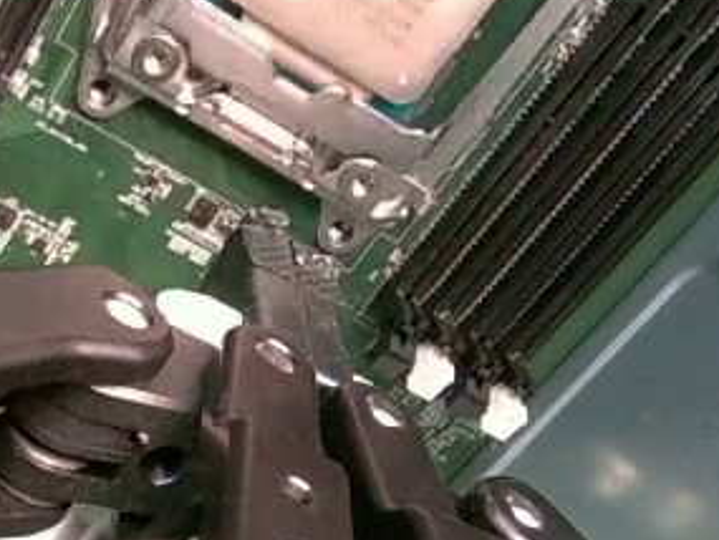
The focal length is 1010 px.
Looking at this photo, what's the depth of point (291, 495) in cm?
around 9.3 cm

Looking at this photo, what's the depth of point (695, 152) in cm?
around 21.5 cm

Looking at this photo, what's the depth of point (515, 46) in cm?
around 19.8 cm

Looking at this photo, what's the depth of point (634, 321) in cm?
around 22.7 cm

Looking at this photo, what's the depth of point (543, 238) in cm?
around 21.8 cm

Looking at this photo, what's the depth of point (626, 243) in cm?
around 22.2 cm

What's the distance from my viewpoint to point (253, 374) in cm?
around 11.1 cm

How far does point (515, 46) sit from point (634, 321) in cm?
around 6.7 cm

